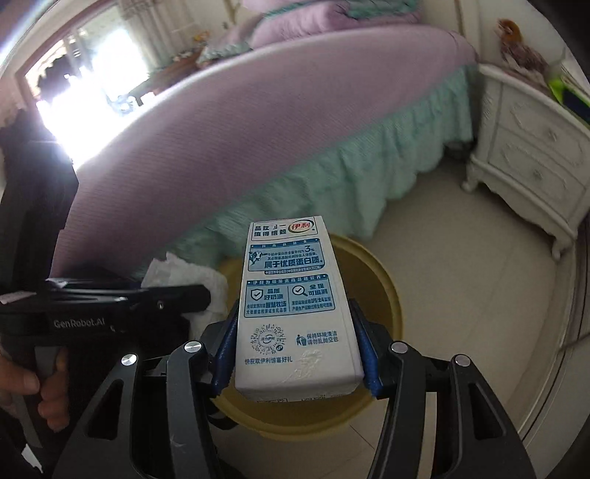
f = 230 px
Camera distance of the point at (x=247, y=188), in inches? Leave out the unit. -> 11.4
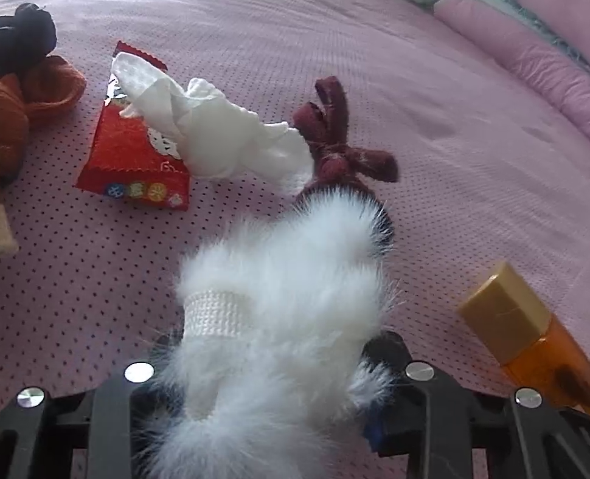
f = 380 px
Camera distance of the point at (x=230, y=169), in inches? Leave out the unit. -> 5.9
